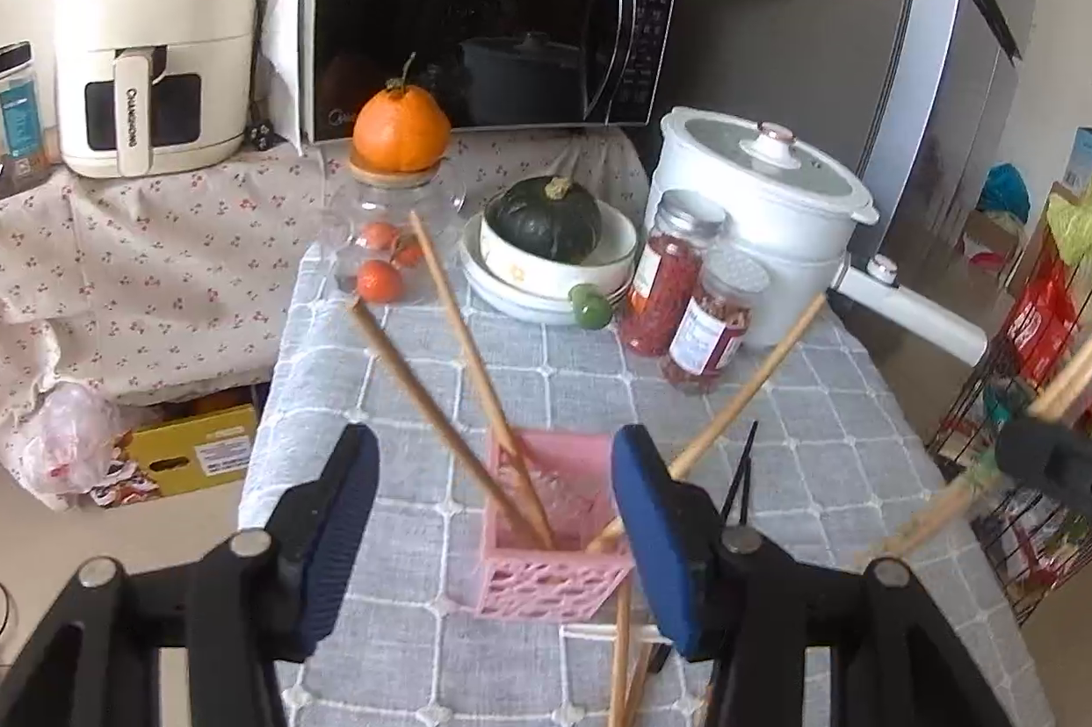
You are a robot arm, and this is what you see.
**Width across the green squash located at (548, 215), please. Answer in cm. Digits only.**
10.1

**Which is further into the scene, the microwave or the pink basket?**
microwave

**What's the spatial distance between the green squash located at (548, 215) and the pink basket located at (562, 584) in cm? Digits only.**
31.9

